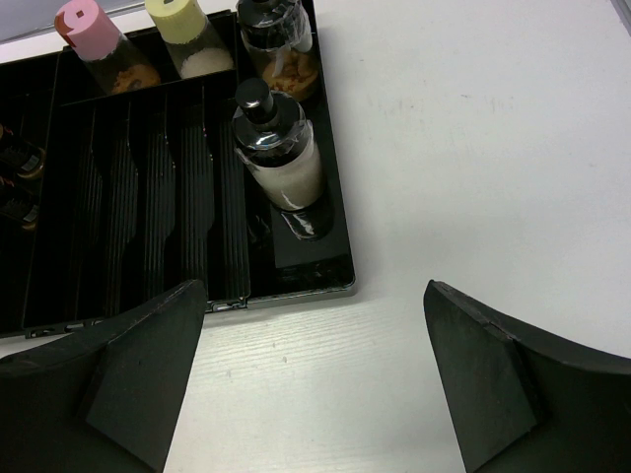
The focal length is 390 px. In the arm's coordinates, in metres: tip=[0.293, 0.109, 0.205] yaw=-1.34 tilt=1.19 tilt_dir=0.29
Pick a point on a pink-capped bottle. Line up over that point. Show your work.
Pink-capped bottle: pixel (114, 61)
Going straight down, the gripper lands at: (350, 333)
Error right in the picture ~ -0.231 m
Error up in the picture ~ 0.272 m
Picture right, in the arm's axes = (cos(yaw), sin(yaw)) = (cos(-1.34), sin(-1.34)) = (0.229, -0.973)
Picture up, in the arm's axes = (-sin(yaw), cos(yaw)) = (0.973, 0.229)
Move = error right * picture right + error up * picture up = -0.231 * (0.229, -0.973) + 0.272 * (0.973, 0.229) = (0.212, 0.287) m
New position = tip + move = (0.293, 0.109) + (0.212, 0.287) = (0.505, 0.396) m
Length of the move = sqrt(0.212**2 + 0.287**2) = 0.357 m
Lined up before the move (within 0.02 m)? 0.357 >= 0.02, so no
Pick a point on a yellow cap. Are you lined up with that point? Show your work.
Yellow cap: pixel (178, 19)
Going straight down, the gripper lands at: (350, 333)
Error right in the picture ~ -0.143 m
Error up in the picture ~ 0.276 m
Picture right, in the arm's axes = (cos(yaw), sin(yaw)) = (cos(-1.34), sin(-1.34)) = (0.229, -0.973)
Picture up, in the arm's axes = (-sin(yaw), cos(yaw)) = (0.973, 0.229)
Move = error right * picture right + error up * picture up = -0.143 * (0.229, -0.973) + 0.276 * (0.973, 0.229) = (0.236, 0.202) m
New position = tip + move = (0.293, 0.109) + (0.236, 0.202) = (0.529, 0.311) m
Length of the move = sqrt(0.236**2 + 0.202**2) = 0.311 m
Lined up (within 0.02 m)? 0.311 >= 0.02, so no
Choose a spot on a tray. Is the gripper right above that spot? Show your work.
Tray: pixel (152, 206)
Going straight down, the gripper lands at: (350, 333)
Error right in the picture ~ -0.202 m
Error up in the picture ~ 0.131 m
Picture right, in the arm's axes = (cos(yaw), sin(yaw)) = (cos(-1.34), sin(-1.34)) = (0.229, -0.973)
Picture up, in the arm's axes = (-sin(yaw), cos(yaw)) = (0.973, 0.229)
Move = error right * picture right + error up * picture up = -0.202 * (0.229, -0.973) + 0.131 * (0.973, 0.229) = (0.081, 0.227) m
New position = tip + move = (0.293, 0.109) + (0.081, 0.227) = (0.374, 0.336) m
Length of the move = sqrt(0.081**2 + 0.227**2) = 0.241 m
Lined up (within 0.02 m)? 0.241 >= 0.02, so no
